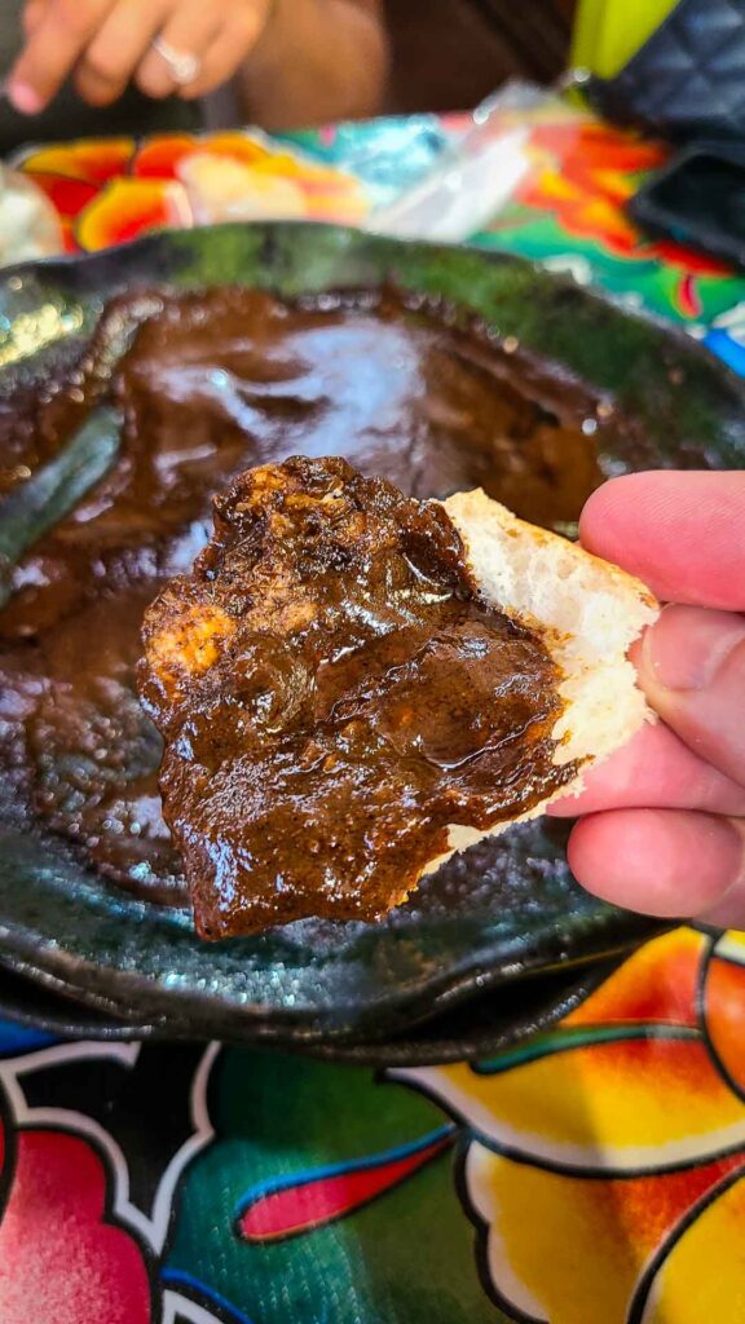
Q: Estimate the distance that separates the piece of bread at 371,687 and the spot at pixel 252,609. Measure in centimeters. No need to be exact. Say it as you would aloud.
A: Two centimetres.
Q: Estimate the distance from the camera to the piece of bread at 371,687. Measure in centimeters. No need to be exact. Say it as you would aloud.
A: Thirteen centimetres.
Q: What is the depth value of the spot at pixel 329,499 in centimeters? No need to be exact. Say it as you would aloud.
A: Fourteen centimetres.
